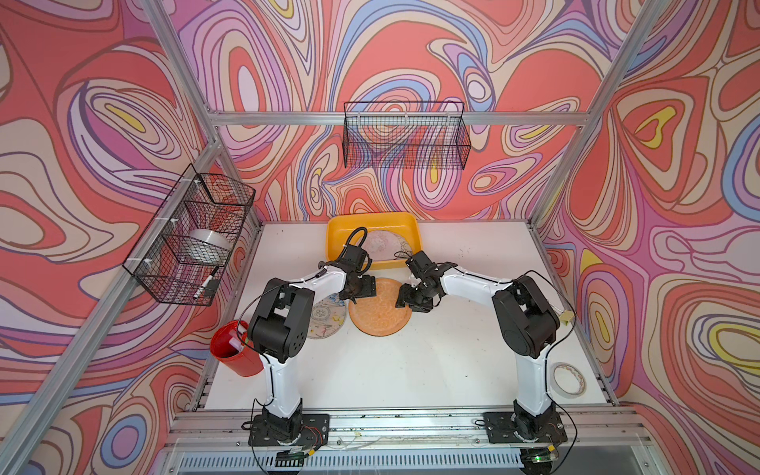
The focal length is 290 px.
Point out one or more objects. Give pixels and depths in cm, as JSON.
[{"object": "white tape roll", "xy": [568, 381], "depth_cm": 82.3}]
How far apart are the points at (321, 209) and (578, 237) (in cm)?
95.9
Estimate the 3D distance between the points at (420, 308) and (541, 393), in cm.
36.9
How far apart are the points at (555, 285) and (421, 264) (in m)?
0.598
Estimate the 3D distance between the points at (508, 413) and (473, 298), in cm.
37.5
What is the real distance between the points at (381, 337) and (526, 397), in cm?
42.8
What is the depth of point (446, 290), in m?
0.710
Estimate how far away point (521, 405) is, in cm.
65.6
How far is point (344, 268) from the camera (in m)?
0.730
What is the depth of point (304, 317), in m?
0.530
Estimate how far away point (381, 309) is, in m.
0.966
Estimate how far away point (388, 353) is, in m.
0.882
